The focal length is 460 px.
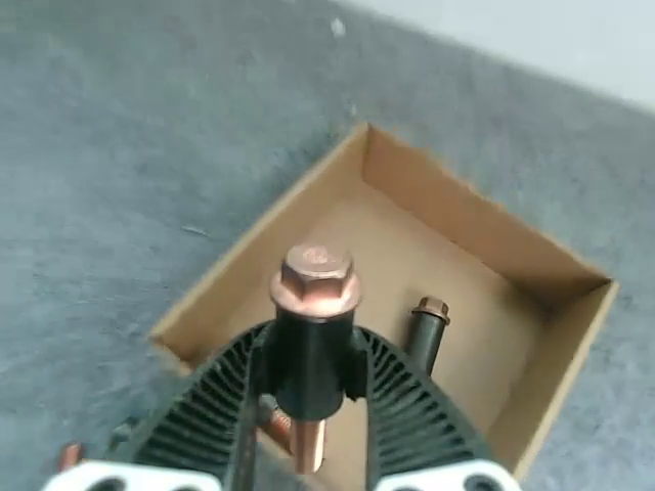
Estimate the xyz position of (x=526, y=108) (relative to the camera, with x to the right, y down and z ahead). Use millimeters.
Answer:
(136, -99, 336)

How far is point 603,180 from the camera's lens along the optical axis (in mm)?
312

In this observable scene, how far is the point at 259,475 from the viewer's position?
0.216m

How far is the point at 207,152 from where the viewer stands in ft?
0.967

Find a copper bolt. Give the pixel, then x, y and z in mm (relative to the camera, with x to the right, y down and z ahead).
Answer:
[315, 284], at (-5, 8, 97)

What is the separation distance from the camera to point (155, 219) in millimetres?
270

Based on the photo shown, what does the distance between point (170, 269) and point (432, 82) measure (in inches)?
8.91

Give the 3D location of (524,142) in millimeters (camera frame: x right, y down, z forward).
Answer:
(128, -72, 321)

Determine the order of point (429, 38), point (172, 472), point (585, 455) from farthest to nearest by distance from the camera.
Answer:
point (429, 38)
point (585, 455)
point (172, 472)

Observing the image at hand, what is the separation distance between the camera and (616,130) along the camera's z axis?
334mm

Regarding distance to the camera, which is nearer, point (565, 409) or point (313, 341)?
point (313, 341)

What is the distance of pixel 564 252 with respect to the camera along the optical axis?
0.744ft

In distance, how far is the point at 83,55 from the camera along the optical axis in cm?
32.4

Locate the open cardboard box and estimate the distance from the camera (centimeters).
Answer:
(481, 221), 24.8 centimeters

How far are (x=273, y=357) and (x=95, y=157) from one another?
0.233 m

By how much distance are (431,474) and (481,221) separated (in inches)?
7.53

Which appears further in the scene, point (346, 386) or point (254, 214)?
point (254, 214)

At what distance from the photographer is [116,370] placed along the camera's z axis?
23.0 cm

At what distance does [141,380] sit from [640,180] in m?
0.334

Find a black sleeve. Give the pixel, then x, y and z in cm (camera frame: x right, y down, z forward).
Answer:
[310,381], at (-0.7, 3.3, 11.2)
